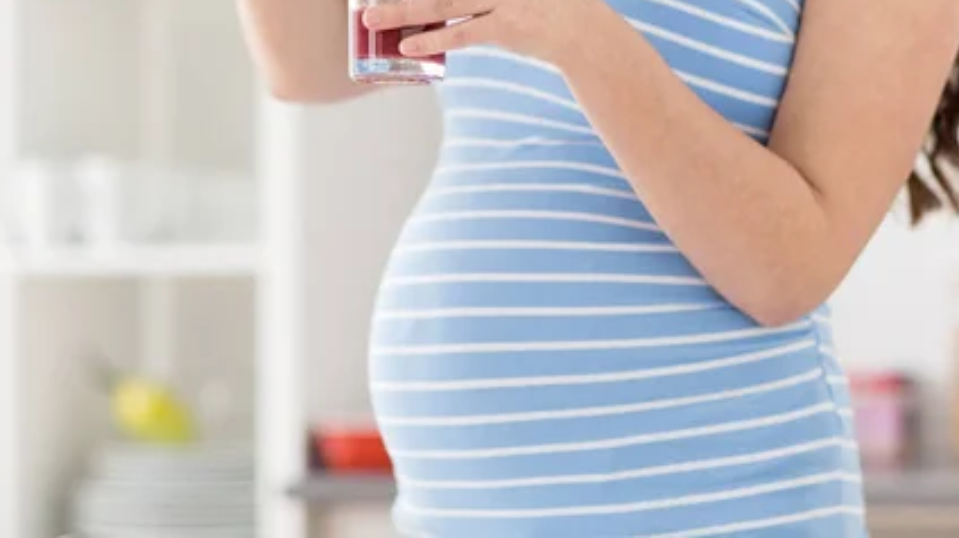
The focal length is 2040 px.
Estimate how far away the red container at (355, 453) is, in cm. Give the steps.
Edge pixels: (308, 454), (388, 454)
Real span ≈ 11.2 cm
Apparent span = 388 - 308 = 80 px
Depth = focal length × real span / apparent span = 2040 × 11.2 / 80 = 285.6 cm
